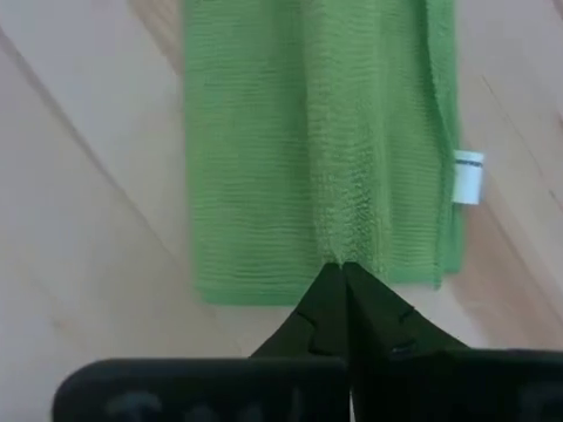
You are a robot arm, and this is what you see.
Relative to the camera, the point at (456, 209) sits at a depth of 15.9 centimeters.
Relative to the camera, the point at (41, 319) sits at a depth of 15.1 centimeters.
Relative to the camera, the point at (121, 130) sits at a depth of 15.2 centimeters.
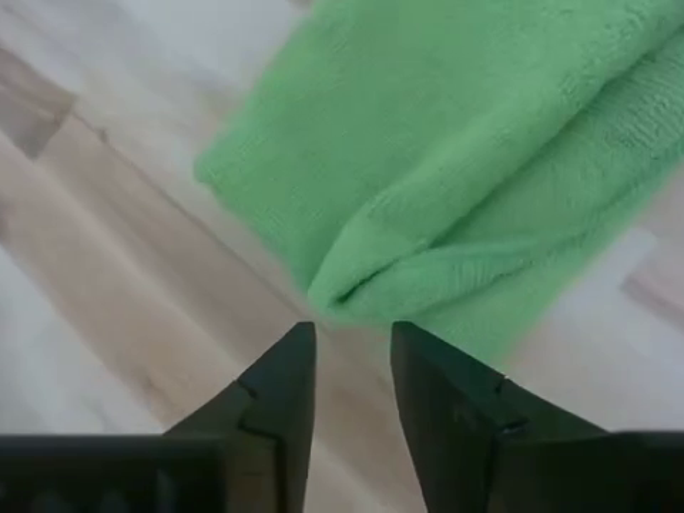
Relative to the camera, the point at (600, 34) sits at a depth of 14.1 centimeters.
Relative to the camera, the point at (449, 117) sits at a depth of 15.7 centimeters.
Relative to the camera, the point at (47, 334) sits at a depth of 20.9 centimeters.
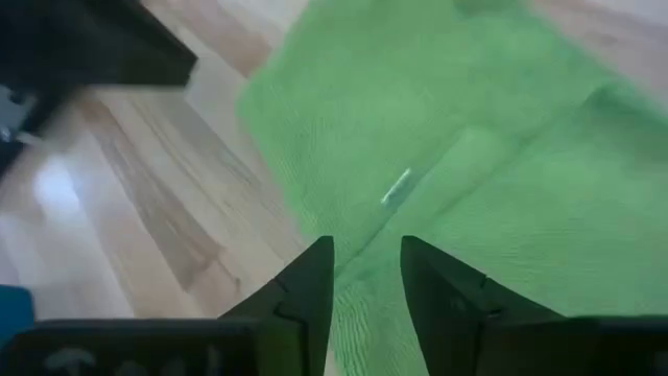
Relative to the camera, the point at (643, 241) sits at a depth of 12.9 centimeters.
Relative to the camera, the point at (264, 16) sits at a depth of 25.2 centimeters.
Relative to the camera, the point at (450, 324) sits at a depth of 7.1 centimeters.
